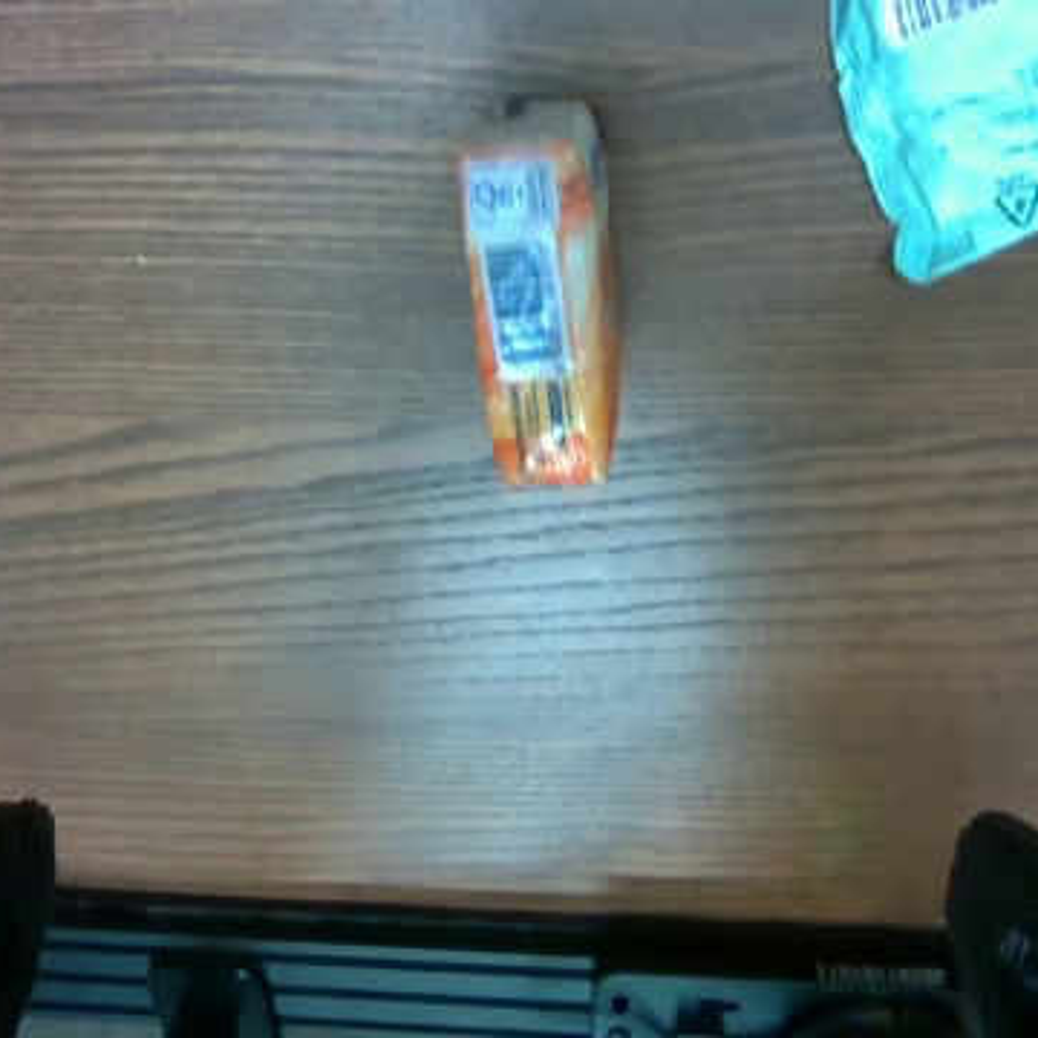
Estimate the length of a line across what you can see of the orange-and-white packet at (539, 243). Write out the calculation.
Actual span ≈ 7.9 cm
Edges: (525, 106), (565, 482)
Apparent span = √((565 − 525)² + (482 − 106)²) = 378 px
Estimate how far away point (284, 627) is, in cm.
30.1
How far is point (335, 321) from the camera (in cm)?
25.0
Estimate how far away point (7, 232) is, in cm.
24.5
